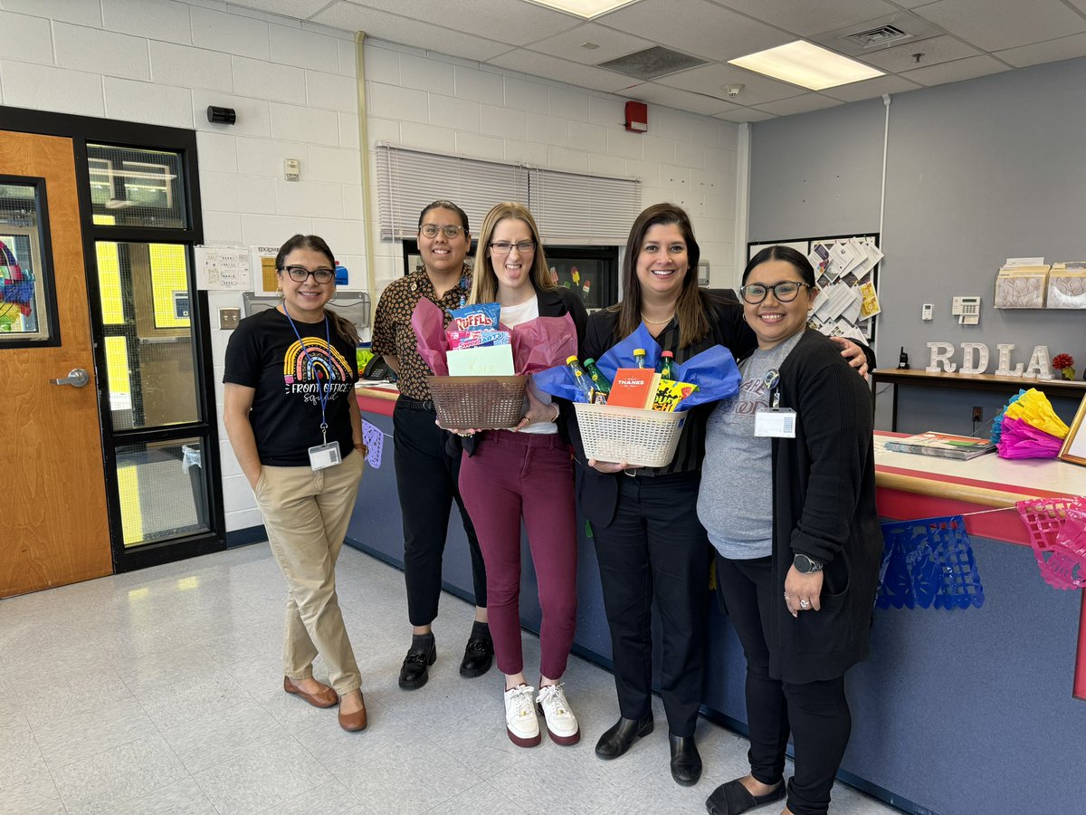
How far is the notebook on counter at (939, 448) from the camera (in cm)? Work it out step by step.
Edges: (891, 439), (991, 453)
True span ≈ 28.9 cm
Apparent span = √((991 - 891)² + (453 - 439)²) = 101 px
Focal length ≈ 740 px
Distance = focal length · true span / apparent span = 740 · 28.9 / 101 = 211.7 cm
